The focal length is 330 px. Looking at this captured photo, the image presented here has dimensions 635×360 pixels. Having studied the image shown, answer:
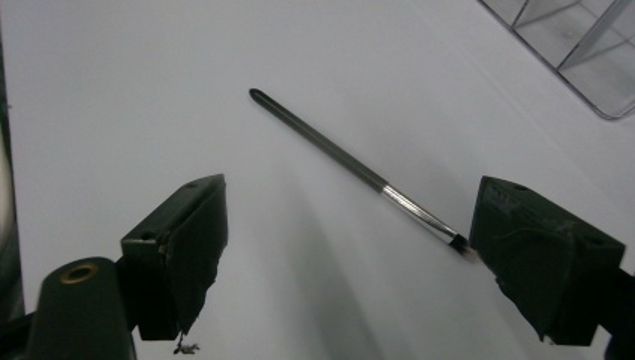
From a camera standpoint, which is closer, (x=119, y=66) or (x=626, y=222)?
(x=626, y=222)

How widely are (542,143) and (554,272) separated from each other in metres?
0.141

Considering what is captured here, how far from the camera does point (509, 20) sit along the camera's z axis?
214mm

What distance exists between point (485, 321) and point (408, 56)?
158mm

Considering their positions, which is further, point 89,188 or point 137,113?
point 137,113

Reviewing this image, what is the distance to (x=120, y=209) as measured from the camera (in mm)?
175

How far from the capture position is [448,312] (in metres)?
0.145

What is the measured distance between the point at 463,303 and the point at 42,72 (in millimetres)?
293

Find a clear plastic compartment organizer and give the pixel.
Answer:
(575, 51)

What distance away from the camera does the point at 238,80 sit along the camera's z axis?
208 millimetres

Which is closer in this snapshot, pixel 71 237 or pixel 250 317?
pixel 250 317

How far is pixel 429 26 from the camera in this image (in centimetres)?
22.1

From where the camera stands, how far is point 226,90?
205mm

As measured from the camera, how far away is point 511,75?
0.200 m

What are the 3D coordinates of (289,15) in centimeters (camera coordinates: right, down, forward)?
(-1.9, -11.7, 23.1)

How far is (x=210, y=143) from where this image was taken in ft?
0.621

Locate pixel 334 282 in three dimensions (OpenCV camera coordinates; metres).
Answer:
(0.008, 0.049, 0.153)

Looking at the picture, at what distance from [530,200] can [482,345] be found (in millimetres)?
92
